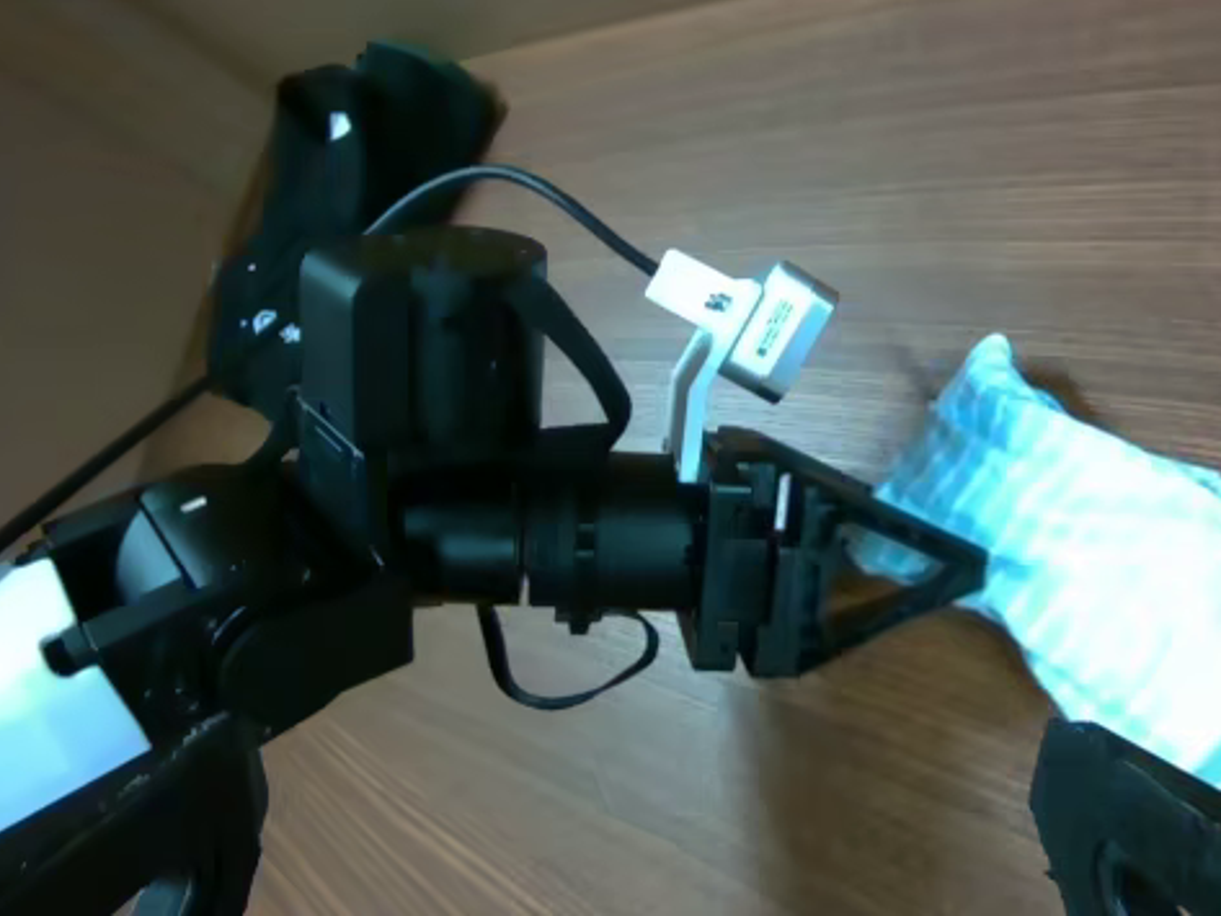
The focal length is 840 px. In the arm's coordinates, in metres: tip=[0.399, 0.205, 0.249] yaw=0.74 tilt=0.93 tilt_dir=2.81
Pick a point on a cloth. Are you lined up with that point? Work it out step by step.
Cloth: pixel (1196, 646)
Spot straight below the gripper: (1058, 760)
Gap right in the picture ≈ 0.050 m
Gap up in the picture ≈ 0.034 m
Picture right, in the arm's axes = (cos(yaw), sin(yaw)) = (cos(0.74), sin(0.74)) = (0.738, 0.674)
Picture up, in the arm's axes = (-sin(yaw), cos(yaw)) = (-0.674, 0.738)
Move = gap right · picture right + gap up · picture up = 0.050 · (0.738, 0.674) + 0.034 · (-0.674, 0.738) = (0.014, 0.059) m
Goal = tip + move = (0.399, 0.205) + (0.014, 0.059) = (0.413, 0.264) m
Distance to move = √(0.014² + 0.059²) = 0.061 m
Lined up (within 0.02 m)? 0.061 ≥ 0.02, so no
